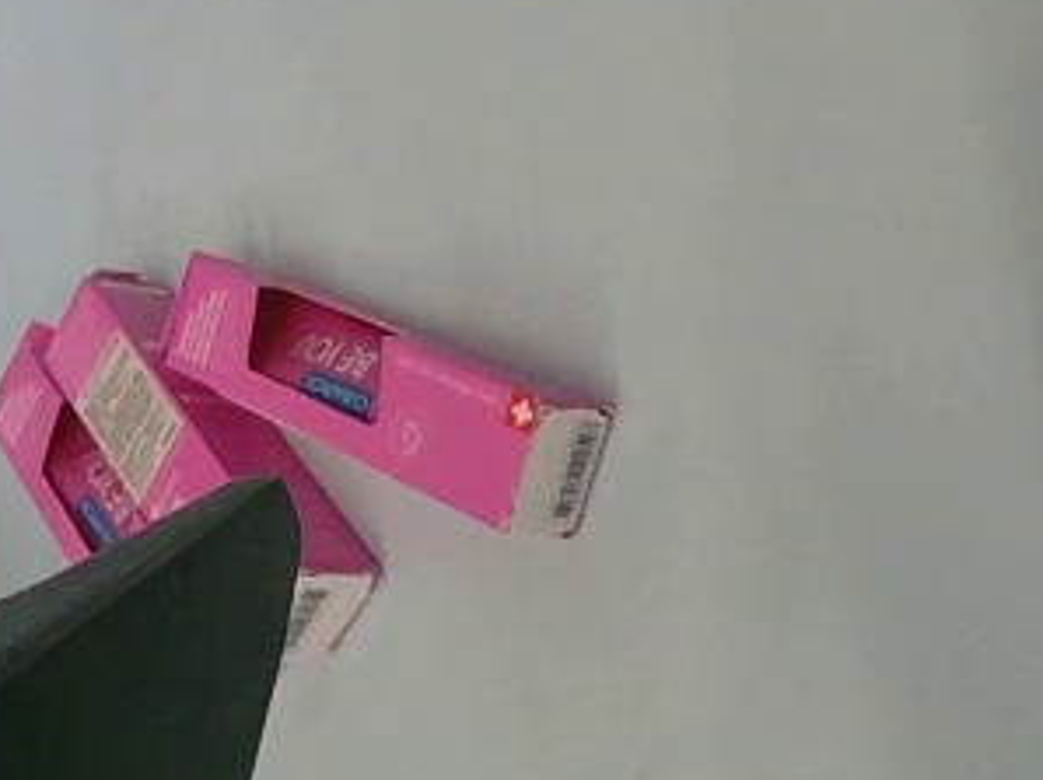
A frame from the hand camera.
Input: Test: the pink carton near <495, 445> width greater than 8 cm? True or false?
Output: false
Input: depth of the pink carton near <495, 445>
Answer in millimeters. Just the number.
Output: 356
